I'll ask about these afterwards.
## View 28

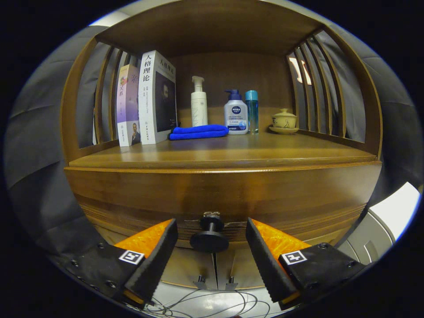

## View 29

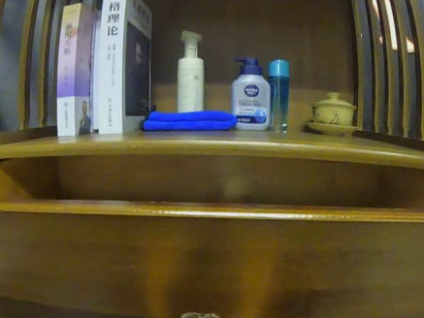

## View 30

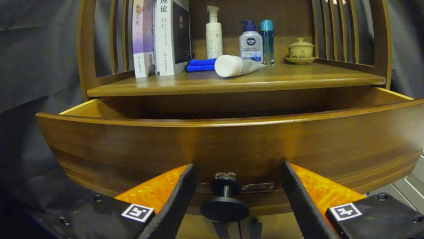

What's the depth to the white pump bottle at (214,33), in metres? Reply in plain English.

Maybe 0.433 m.

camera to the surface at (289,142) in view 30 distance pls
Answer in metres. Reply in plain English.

0.133 m or so.

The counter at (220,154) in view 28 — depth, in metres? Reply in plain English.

About 0.160 m.

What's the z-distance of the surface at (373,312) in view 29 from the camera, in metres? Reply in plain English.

About 0.117 m from the camera.

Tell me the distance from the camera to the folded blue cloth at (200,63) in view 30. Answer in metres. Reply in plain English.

It's 0.411 m away.

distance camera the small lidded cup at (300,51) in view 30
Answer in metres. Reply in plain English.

It's about 0.411 m away.

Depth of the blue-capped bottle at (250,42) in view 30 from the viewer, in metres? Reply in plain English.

I'd estimate 0.419 m.

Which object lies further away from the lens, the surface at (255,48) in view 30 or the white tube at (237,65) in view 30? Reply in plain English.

That would be the surface at (255,48) in view 30.

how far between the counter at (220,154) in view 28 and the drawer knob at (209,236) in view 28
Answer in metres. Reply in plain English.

0.098 m

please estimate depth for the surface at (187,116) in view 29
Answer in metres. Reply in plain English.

Looks like 0.462 m.

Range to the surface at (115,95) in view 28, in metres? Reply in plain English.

It's roughly 0.284 m from the lens.

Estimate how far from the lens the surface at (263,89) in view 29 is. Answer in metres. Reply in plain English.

Around 0.500 m.

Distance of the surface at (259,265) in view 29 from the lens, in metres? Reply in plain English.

The surface at (259,265) in view 29 sits about 0.117 m away.

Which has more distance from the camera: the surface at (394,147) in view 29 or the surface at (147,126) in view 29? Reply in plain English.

The surface at (147,126) in view 29 is further.

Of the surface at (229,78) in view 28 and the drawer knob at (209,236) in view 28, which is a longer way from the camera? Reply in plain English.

The surface at (229,78) in view 28.

